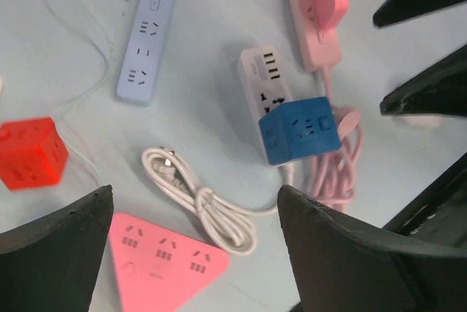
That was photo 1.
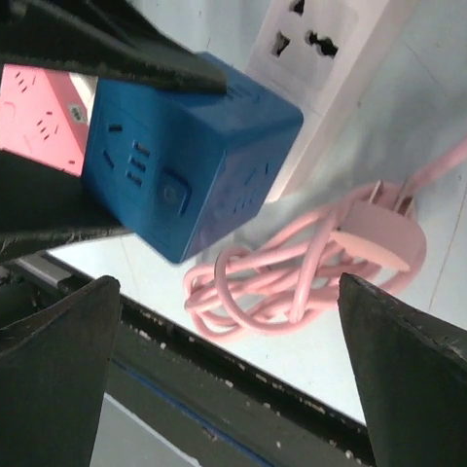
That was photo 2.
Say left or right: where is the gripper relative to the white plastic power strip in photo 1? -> Right.
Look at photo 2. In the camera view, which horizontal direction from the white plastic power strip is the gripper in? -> Left.
